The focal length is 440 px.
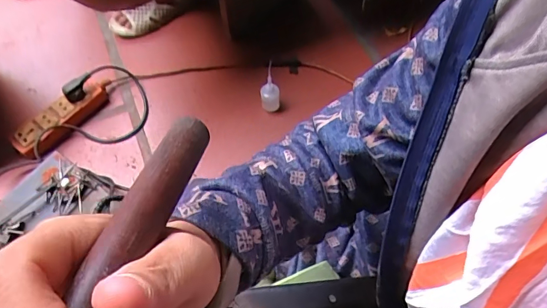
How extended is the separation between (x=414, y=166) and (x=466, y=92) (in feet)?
0.19

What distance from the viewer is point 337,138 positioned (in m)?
0.33

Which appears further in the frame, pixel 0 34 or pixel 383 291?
pixel 0 34

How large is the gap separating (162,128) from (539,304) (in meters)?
0.70

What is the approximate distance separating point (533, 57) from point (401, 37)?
0.74m

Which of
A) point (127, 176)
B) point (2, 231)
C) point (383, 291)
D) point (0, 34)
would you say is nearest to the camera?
point (383, 291)

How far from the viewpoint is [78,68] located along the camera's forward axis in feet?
3.01

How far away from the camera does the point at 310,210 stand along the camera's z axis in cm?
31.8

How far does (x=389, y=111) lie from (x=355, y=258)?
0.24 metres

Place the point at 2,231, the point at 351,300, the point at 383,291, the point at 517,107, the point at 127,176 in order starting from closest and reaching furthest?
1. the point at 517,107
2. the point at 383,291
3. the point at 351,300
4. the point at 2,231
5. the point at 127,176

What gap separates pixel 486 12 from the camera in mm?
226

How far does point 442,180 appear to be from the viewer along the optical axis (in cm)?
26.2

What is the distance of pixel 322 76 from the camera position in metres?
0.88

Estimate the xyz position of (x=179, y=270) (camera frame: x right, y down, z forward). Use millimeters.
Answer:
(-31, 38, 143)

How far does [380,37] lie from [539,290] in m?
0.73

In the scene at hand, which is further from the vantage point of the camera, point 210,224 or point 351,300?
point 351,300

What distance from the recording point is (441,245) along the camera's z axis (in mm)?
283

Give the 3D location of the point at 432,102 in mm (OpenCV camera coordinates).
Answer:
(93, -30, 255)

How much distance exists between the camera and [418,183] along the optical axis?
0.28 metres

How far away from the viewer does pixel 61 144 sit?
0.81m

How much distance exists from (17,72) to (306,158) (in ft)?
2.61

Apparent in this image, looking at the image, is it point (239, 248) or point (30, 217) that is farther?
point (30, 217)

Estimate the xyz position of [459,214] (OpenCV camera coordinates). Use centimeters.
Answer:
(11.4, 3.7, 26.8)
